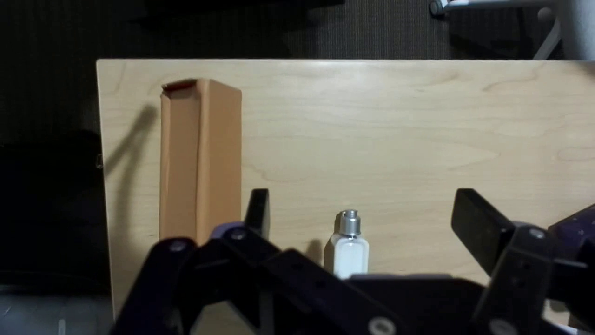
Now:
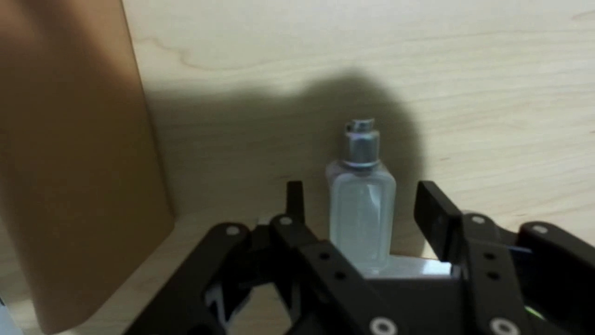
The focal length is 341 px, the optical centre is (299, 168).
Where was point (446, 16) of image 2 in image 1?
[389, 165]
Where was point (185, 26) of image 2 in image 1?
[268, 161]
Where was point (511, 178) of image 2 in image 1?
[432, 250]
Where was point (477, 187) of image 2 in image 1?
[414, 255]
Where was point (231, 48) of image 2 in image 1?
[288, 172]
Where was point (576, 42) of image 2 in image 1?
[452, 180]
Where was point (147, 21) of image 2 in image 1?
[250, 157]
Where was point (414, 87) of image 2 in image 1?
[376, 197]
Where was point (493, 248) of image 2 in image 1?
on the gripper
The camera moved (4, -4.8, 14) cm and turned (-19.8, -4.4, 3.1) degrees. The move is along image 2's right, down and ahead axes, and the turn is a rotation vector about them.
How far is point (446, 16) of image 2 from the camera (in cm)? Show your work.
Match in image 1: (389, 165)
Lens distortion: small
Without the rotation = (389, 165) rotated by (19.8, 4.4, -3.1) degrees = (422, 34)
Disparity in x = 422 - 446 = -24 px
Pixels from centre = 422 - 299 = 123 px
Depth = (focal length * move right - pixels from centre * move ahead) / disparity = (341 * 4 - 123 * 14) / (-24) = (1364 - 1722) / (-24) = -358 / (-24) = 14.9 cm
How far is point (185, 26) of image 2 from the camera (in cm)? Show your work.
Match in image 1: (268, 161)
Lens distortion: small
Without the rotation = (268, 161) rotated by (19.8, 4.4, -3.1) degrees = (290, 39)
Disparity in x = 290 - 185 = 105 px
Pixels from centre = 290 - 299 = -9 px
Depth = (focal length * move right - pixels from centre * move ahead) / disparity = (341 * 4 - (-9) * 14) / 105 = (1364 - (-126)) / 105 = 1490 / 105 = 14.2 cm
